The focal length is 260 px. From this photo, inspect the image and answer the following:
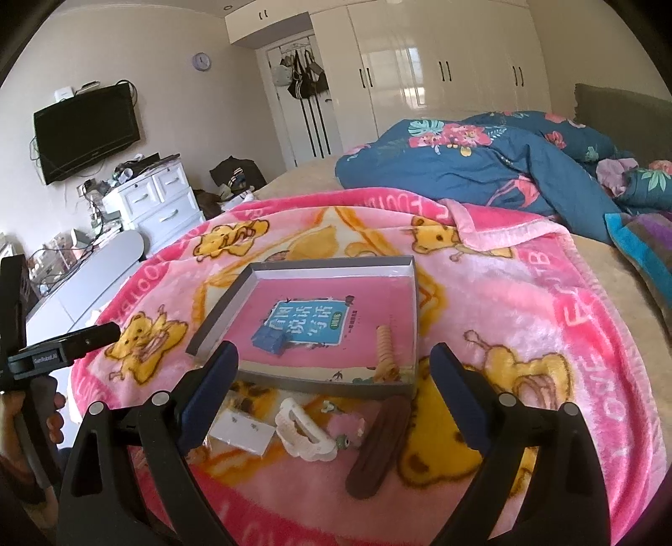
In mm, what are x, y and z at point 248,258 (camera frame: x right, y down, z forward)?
(-198, -41, 576)

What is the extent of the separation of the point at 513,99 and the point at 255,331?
290.1 cm

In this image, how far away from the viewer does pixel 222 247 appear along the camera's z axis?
66.3cm

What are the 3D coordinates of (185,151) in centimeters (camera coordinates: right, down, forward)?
(-126.3, -106.4, 174.6)

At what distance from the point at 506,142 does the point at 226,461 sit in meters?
0.76

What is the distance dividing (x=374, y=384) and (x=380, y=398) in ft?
0.10

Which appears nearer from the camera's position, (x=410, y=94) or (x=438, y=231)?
(x=438, y=231)

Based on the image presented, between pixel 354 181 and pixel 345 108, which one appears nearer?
pixel 354 181

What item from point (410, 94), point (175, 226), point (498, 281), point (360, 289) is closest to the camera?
point (498, 281)

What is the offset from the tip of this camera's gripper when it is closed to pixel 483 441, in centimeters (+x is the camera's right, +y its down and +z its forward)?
(4.5, 1.5, -7.2)

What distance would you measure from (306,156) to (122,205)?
2693mm

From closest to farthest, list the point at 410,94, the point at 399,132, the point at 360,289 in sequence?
the point at 360,289
the point at 399,132
the point at 410,94

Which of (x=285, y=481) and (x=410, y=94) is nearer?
(x=285, y=481)

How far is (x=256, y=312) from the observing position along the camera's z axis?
41.4 centimetres

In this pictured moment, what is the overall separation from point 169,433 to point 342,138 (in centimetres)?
283.8

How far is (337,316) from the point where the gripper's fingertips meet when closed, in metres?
0.24

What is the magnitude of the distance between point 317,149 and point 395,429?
138.20 inches

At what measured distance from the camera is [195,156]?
1.87 m

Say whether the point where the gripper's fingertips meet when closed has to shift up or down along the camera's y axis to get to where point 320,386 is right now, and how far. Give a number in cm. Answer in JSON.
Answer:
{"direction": "down", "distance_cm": 8.0}

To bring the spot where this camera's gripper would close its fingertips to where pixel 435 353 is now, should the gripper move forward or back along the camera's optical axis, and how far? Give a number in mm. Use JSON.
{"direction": "back", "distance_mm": 28}

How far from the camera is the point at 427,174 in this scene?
0.53 m

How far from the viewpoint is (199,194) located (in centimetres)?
163.4

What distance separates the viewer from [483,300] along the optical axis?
322 millimetres

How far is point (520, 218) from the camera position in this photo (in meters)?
0.42

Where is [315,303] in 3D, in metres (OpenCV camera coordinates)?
(-0.029, 0.042, 0.401)

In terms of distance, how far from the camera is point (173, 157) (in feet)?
4.27

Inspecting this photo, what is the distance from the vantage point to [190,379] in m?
0.08
